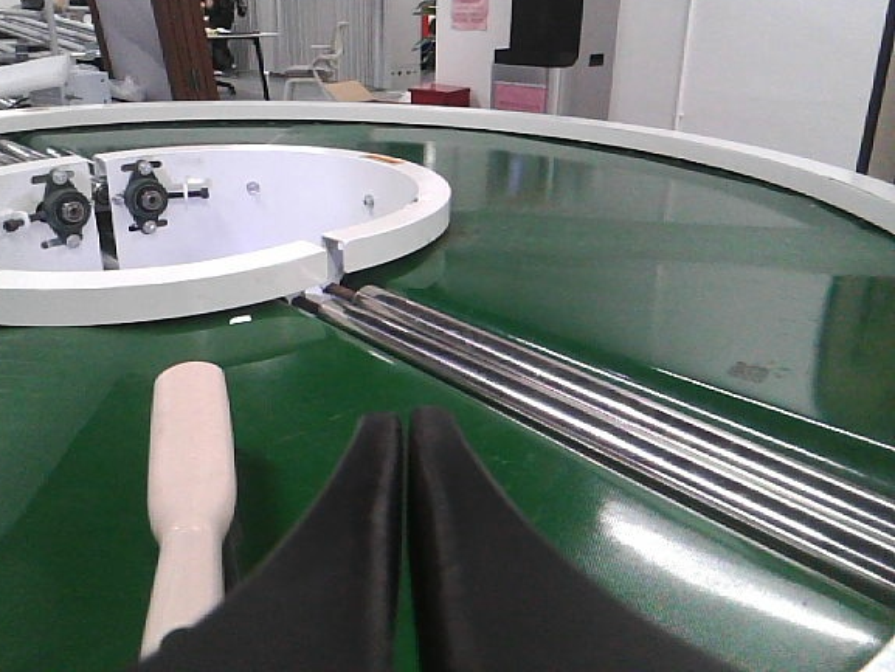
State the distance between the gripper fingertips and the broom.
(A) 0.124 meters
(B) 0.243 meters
(B) 0.243 meters
